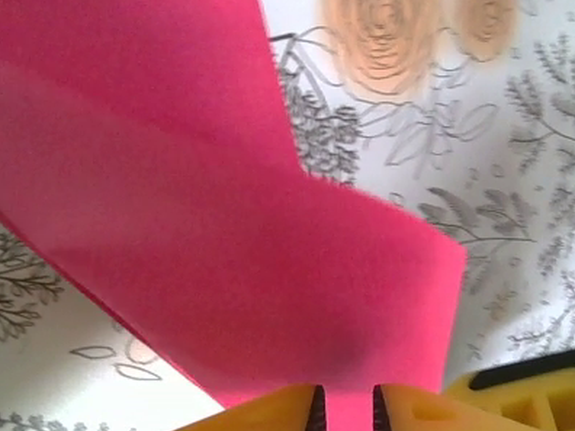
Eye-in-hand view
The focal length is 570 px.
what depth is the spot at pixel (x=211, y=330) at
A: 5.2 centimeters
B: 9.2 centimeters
B: 9.2 centimeters
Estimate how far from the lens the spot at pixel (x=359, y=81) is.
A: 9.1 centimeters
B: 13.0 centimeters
B: 13.0 centimeters
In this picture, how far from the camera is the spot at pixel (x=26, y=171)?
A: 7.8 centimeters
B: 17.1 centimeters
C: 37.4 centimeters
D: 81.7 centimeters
A: 7.8 centimeters
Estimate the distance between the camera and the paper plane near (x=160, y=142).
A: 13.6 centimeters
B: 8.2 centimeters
B: 8.2 centimeters
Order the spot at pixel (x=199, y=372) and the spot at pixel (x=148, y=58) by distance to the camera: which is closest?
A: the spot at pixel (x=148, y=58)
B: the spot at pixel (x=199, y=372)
A: the spot at pixel (x=148, y=58)
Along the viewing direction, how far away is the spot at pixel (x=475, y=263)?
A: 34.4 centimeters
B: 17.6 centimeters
B: 17.6 centimeters
